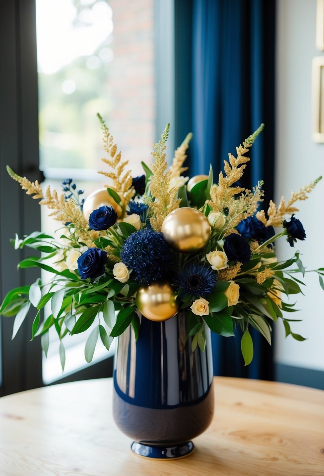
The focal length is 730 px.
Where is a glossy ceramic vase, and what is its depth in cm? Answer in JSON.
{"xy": [163, 388], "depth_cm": 136.6}
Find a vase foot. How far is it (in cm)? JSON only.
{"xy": [163, 451], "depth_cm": 141.3}
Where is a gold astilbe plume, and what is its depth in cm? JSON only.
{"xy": [161, 186], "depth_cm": 137.0}
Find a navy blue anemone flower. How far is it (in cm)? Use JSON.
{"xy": [195, 280], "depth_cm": 130.2}
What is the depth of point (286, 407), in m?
1.67
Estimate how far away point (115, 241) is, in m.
1.39
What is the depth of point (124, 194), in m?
1.46
